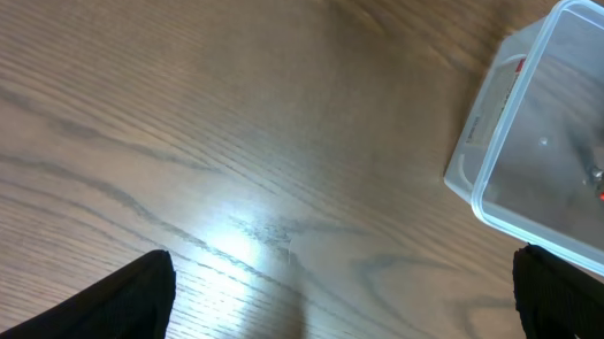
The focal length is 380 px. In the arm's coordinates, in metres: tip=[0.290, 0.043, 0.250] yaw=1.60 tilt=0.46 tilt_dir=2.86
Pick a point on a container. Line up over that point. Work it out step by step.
Container: at (593, 86)
Going straight down, the gripper lands at: (314, 162)
Error right in the picture ≈ 0.285 m
Error up in the picture ≈ 0.078 m
Picture right, in the arm's axes = (cos(yaw), sin(yaw)) = (cos(1.60), sin(1.60)) = (-0.029, 1.000)
Picture up, in the arm's axes = (-sin(yaw), cos(yaw)) = (-1.000, -0.029)
Move = error right · picture right + error up · picture up = 0.285 · (-0.029, 1.000) + 0.078 · (-1.000, -0.029) = (-0.086, 0.283) m
New position = tip + move = (0.290, 0.043) + (-0.086, 0.283) = (0.204, 0.326) m
Length of the move = √((-0.086)² + 0.283²) = 0.296 m
Lined up before moving (within 0.02 m)? 0.296 ≥ 0.02, so no
